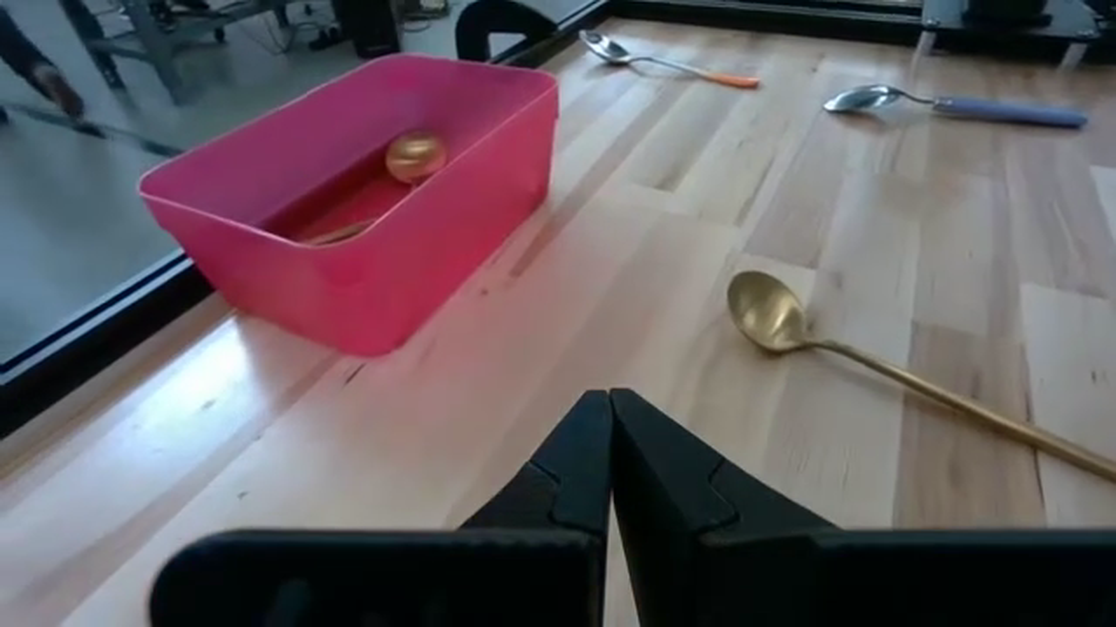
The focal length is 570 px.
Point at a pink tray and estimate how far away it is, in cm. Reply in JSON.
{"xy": [436, 244], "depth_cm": 25.0}
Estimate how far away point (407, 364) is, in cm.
24.6
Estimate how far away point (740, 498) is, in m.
0.064
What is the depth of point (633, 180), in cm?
35.6
